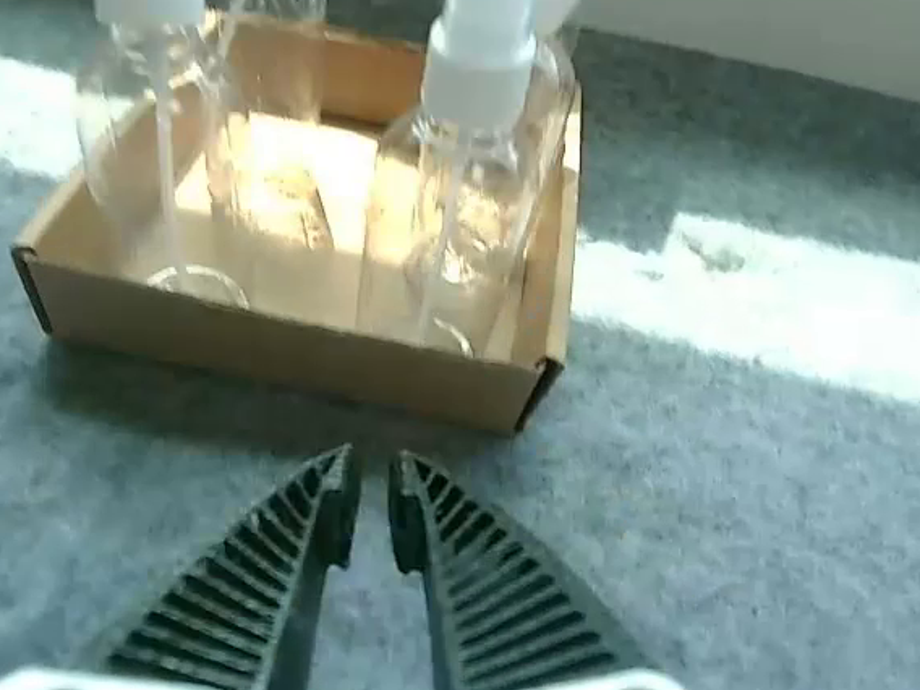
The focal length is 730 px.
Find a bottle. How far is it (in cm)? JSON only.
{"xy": [451, 188], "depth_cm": 17.3}
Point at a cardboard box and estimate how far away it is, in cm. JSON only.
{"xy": [88, 297], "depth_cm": 20.6}
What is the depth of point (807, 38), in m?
0.395
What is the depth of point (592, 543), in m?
0.204
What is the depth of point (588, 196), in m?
0.309
